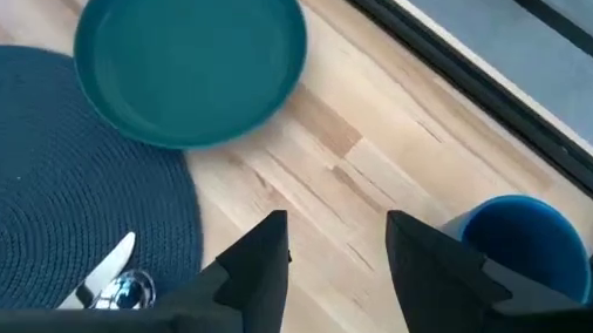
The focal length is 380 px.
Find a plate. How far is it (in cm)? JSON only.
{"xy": [191, 63], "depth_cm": 35.5}
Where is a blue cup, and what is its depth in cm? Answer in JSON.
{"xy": [524, 244], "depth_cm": 27.1}
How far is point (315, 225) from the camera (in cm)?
32.6
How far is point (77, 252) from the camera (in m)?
0.307
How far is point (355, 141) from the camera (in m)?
0.347
